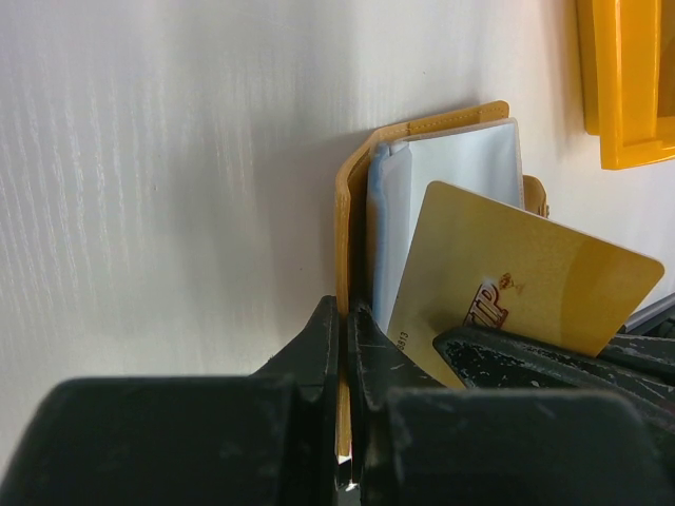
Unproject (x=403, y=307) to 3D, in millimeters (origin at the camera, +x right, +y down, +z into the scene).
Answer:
(19, 17, 129)

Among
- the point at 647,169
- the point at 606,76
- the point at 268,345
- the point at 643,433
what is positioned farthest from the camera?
the point at 647,169

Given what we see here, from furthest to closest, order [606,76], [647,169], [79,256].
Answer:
[647,169], [606,76], [79,256]

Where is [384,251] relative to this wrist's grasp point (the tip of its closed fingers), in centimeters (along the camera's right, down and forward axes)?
(1.2, -2.0, -2.2)

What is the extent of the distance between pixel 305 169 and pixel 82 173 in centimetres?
7.7

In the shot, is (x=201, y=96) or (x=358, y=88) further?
(x=358, y=88)

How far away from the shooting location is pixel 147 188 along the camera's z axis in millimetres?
135

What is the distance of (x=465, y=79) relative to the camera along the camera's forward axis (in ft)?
0.66

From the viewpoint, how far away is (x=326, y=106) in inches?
6.42

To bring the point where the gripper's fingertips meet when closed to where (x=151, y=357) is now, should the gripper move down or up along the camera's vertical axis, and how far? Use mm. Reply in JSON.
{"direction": "down", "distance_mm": 19}

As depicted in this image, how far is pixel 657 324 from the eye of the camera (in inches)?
17.37

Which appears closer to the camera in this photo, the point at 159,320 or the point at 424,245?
the point at 424,245

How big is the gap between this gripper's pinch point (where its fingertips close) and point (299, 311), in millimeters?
40

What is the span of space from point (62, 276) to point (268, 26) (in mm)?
107

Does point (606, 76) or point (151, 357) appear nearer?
point (151, 357)

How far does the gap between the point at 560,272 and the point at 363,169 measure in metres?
0.07

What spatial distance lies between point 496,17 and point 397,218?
0.13 metres

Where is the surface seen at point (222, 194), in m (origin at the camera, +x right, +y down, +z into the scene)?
(-0.044, -0.022, 0.150)

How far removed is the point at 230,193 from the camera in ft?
0.50

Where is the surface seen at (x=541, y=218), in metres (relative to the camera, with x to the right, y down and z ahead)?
(0.049, -0.009, 0.100)

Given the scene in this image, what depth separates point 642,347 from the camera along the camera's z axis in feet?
0.35

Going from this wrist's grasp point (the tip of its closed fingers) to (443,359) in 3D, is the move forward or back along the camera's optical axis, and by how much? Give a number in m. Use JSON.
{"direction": "back", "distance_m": 0.021}

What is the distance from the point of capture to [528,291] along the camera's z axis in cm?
10.8

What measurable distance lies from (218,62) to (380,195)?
0.07 m

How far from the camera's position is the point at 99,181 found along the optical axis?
0.13 m

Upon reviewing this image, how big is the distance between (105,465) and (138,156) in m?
0.12

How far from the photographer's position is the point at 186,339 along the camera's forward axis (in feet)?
0.52
